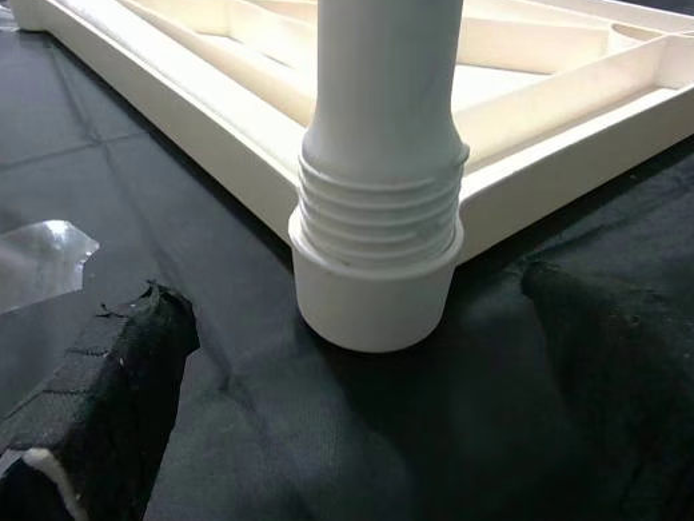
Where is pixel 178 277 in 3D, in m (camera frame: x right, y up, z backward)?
(-0.064, -0.006, -0.202)

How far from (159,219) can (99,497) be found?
180 mm

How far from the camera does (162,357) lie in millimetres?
84

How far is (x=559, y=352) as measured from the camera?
0.310ft

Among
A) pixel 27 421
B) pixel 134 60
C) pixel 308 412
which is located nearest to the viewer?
pixel 27 421

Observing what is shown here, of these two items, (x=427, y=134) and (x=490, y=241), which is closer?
(x=427, y=134)

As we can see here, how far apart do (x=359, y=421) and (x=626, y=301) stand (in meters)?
0.090

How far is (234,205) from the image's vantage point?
0.242 metres

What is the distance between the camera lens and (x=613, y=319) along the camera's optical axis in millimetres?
80

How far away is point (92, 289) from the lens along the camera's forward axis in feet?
0.642

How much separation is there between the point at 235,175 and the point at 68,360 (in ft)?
0.544

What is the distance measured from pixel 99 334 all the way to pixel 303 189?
0.076m

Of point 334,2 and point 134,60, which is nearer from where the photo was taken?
point 334,2

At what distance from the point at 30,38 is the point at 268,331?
0.407 metres

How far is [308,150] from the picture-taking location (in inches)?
5.03

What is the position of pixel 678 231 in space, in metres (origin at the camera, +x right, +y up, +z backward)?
(0.130, 0.012, -0.220)

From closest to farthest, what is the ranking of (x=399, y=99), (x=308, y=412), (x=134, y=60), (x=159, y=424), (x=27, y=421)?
1. (x=27, y=421)
2. (x=159, y=424)
3. (x=399, y=99)
4. (x=308, y=412)
5. (x=134, y=60)

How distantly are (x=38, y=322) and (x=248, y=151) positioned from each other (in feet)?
0.312

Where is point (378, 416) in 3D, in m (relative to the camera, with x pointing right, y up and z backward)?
(0.008, -0.043, -0.154)

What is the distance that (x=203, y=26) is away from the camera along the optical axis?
1.390 feet

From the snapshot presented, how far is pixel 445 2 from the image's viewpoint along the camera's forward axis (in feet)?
0.341

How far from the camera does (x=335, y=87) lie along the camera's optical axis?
12.0cm

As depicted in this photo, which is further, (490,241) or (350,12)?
(490,241)
